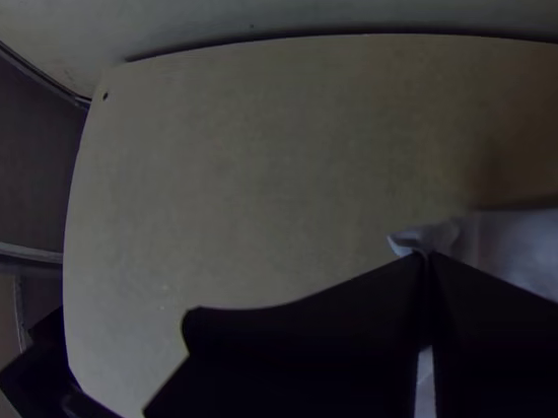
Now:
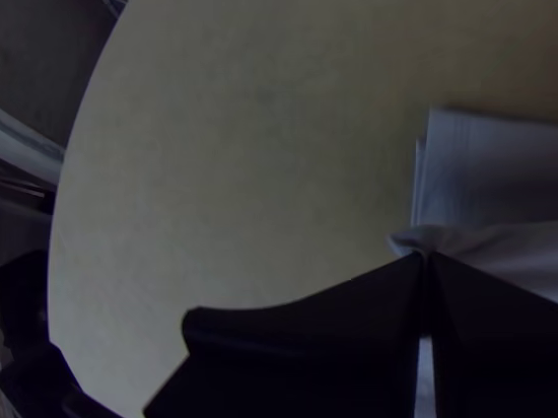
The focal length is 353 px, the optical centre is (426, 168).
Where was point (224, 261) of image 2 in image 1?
out of view
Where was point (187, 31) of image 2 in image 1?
[131, 249]
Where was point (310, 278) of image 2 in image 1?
out of view
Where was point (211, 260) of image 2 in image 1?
out of view
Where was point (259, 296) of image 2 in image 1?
out of view
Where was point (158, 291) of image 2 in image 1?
out of view
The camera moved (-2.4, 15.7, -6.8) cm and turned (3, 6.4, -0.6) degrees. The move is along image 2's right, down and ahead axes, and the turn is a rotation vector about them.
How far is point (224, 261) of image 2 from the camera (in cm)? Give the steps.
In image 1: out of view, so can't triangulate
Depth by eye ≈ 15.9 cm
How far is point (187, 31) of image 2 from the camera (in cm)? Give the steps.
In image 1: (131, 249)
Lens distortion: too large to triangulate
Depth by eye ≈ 20.0 cm
